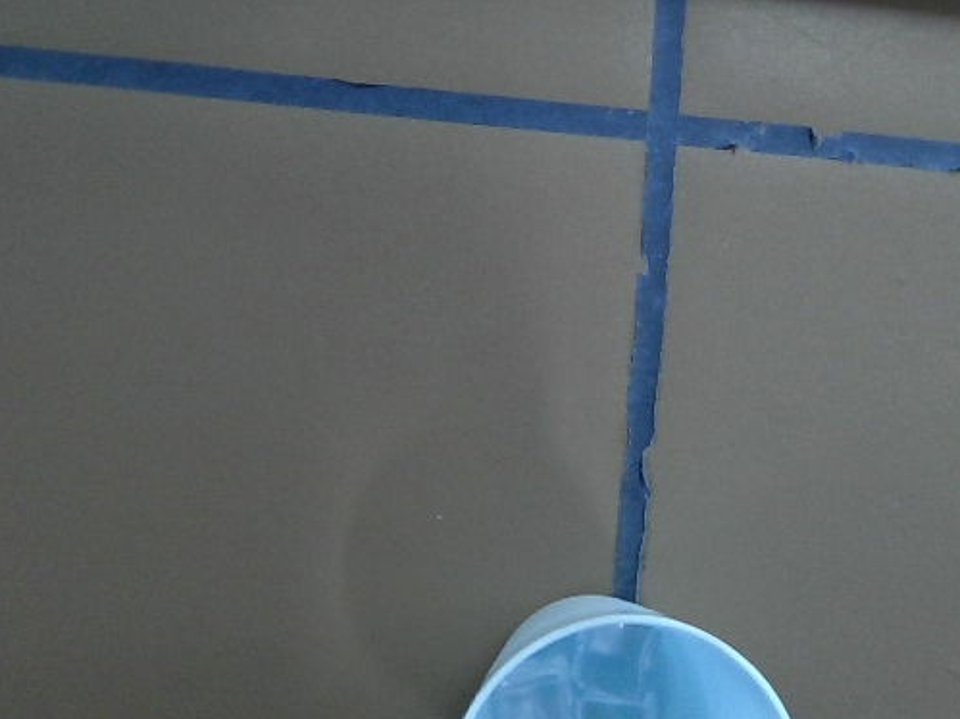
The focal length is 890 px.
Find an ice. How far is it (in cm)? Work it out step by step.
Pixel: (535, 700)
Edge pixels: (497, 714), (573, 705)
Size in pixels = sqrt((573 - 497)^2 + (714 - 705)^2) = 77 px
Actual size: about 2.2 cm
Depth = focal length * actual size / size in pixels = 890 * 2.2 / 77 = 25.4 cm
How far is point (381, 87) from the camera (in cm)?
27.5
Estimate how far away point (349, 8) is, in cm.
27.6
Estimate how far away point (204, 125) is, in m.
0.27
